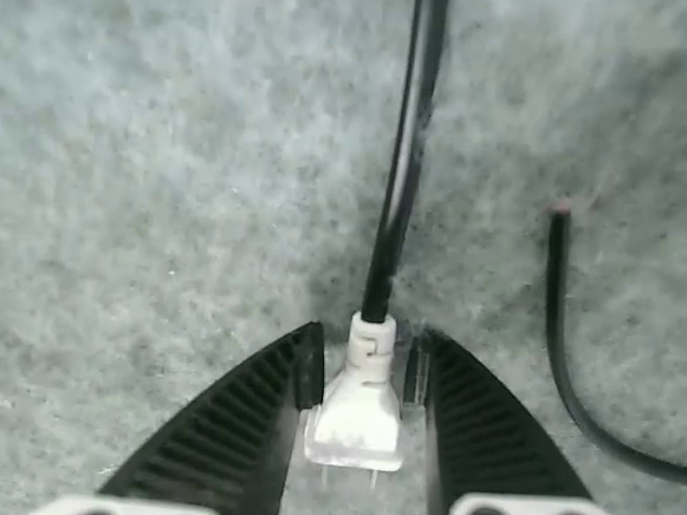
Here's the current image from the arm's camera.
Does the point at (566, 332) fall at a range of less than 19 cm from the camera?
Yes

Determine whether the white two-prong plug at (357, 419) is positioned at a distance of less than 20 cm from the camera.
Yes

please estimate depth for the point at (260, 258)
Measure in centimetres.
11.5 cm

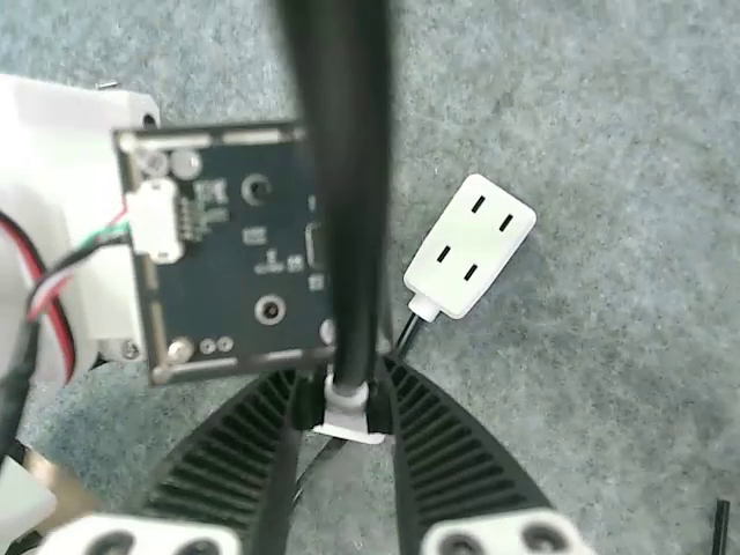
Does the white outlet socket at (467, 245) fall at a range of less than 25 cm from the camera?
Yes

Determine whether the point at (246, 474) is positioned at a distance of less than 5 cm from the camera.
No

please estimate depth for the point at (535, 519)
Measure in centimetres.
7.7 cm

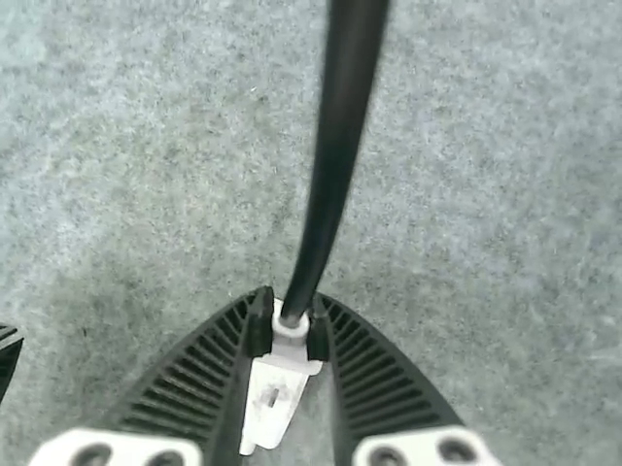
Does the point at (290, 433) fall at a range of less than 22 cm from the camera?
Yes

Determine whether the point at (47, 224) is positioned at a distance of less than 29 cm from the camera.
Yes

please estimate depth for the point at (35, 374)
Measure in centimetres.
18.5 cm

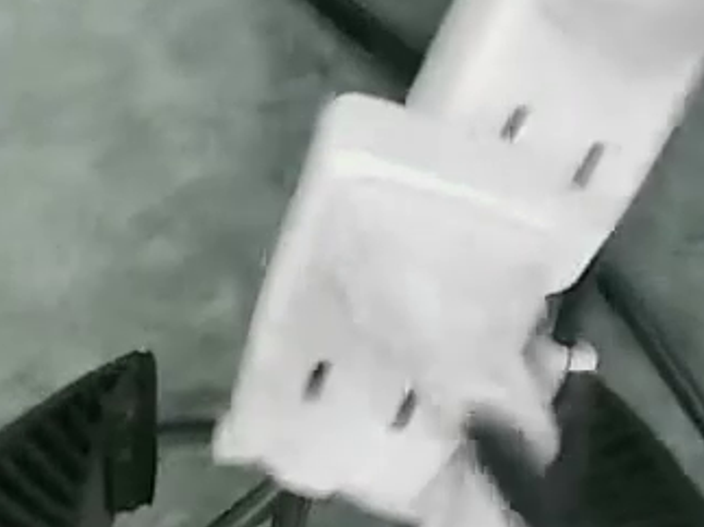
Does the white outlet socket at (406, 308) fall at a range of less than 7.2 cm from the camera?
No

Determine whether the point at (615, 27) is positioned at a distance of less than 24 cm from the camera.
Yes

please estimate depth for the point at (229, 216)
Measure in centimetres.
15.7 cm

